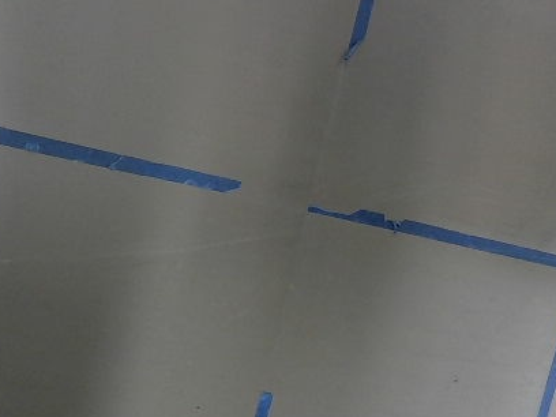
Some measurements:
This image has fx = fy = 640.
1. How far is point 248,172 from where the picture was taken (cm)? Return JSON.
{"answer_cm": 41.7}
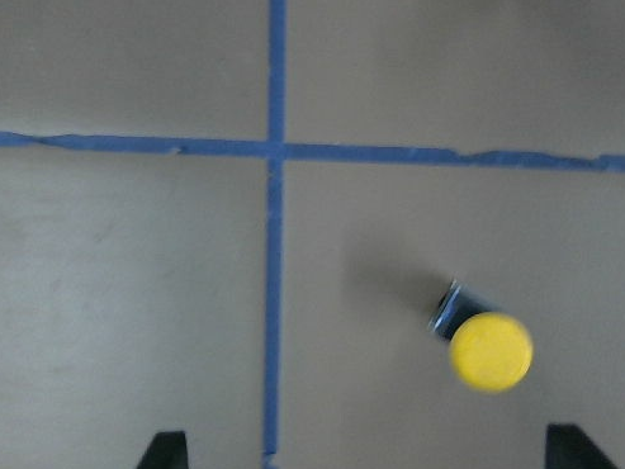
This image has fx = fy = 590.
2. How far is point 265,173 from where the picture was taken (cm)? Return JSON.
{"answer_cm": 35.3}
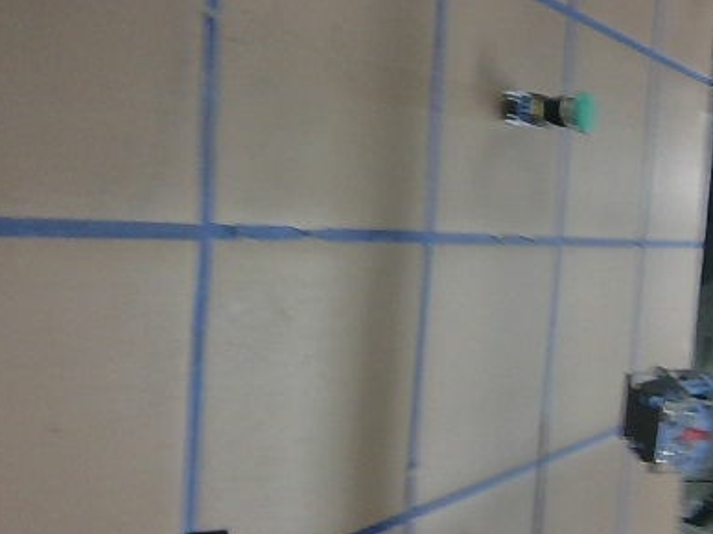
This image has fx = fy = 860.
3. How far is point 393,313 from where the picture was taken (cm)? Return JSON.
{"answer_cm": 70.3}
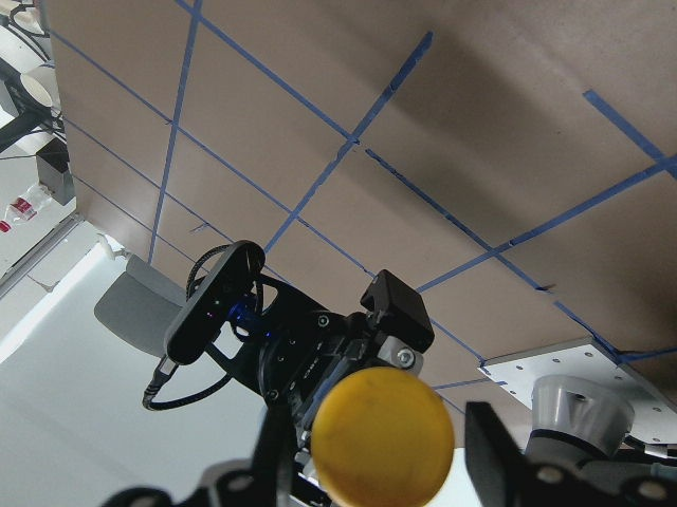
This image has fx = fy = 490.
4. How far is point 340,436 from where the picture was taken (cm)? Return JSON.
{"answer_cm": 16.0}
